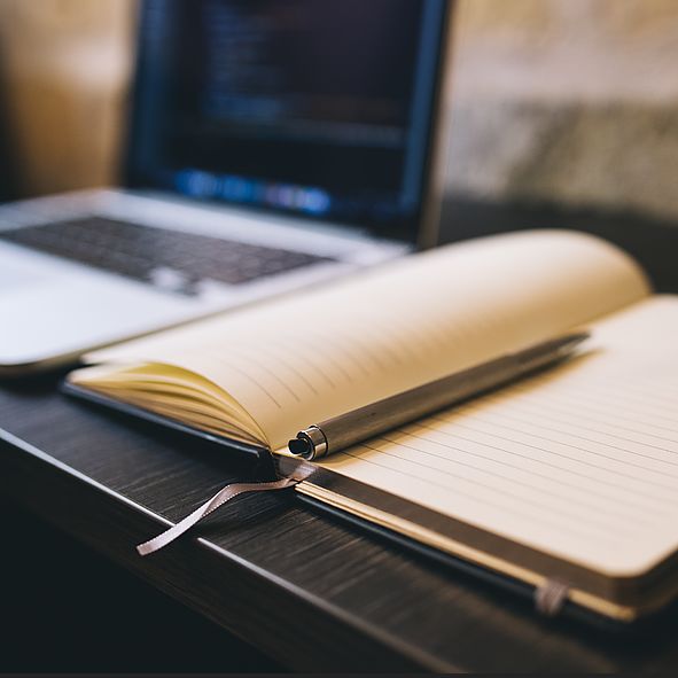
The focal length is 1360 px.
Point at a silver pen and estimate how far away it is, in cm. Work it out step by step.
Position in the image: (428, 397)
Edge pixels: (290, 450), (586, 337)
Size in pixels = sqrt((586 - 290)^2 + (450 - 337)^2) = 317 px
Real size: about 10.0 cm
Depth = focal length * real size / size in pixels = 1360 * 10.0 / 317 = 42.9 cm
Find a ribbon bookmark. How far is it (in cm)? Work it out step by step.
Position in the image: (215, 506)
Edge pixels: (137, 547), (309, 467)
Size in pixels = sqrt((309 - 137)^2 + (547 - 467)^2) = 190 px
Real size: about 5.4 cm
Depth = focal length * real size / size in pixels = 1360 * 5.4 / 190 = 38.7 cm
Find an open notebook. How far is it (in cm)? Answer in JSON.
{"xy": [543, 437], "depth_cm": 41.8}
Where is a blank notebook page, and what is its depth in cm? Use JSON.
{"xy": [643, 429], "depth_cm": 42.0}
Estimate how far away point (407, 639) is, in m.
0.340
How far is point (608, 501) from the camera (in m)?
0.372
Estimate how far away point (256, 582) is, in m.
0.367
